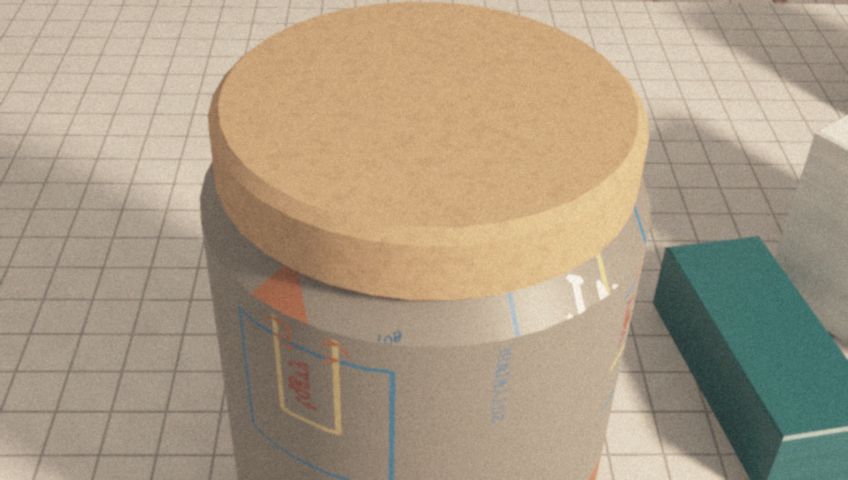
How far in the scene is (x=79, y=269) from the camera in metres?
0.323

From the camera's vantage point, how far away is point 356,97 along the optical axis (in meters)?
0.182

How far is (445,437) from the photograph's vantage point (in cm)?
17.7

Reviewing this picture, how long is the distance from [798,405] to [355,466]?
127 mm

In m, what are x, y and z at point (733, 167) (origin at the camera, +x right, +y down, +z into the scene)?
(0.113, -0.026, 0.375)

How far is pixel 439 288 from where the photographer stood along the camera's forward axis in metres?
0.160

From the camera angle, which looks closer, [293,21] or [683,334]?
[683,334]

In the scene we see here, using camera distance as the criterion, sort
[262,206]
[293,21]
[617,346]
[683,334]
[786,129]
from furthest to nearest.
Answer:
[293,21], [786,129], [683,334], [617,346], [262,206]

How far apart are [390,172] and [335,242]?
0.62 inches

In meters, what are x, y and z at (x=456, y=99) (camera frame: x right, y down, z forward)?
(0.006, -0.025, 0.182)

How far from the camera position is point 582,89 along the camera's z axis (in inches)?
7.33

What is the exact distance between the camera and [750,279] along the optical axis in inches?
11.47

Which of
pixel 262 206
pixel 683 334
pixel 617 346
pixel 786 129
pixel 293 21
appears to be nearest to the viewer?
pixel 262 206

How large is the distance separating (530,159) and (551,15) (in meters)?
0.310

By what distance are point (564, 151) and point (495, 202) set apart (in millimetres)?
19

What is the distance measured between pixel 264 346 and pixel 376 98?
4.8 centimetres

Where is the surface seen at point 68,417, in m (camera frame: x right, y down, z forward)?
(-0.096, 0.048, 0.277)

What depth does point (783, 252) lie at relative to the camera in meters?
0.311

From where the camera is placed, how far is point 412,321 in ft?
0.536

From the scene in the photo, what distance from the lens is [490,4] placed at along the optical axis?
470 mm

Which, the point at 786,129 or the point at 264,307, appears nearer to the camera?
the point at 264,307

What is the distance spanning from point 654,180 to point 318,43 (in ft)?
0.657

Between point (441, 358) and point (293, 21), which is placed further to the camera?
point (293, 21)
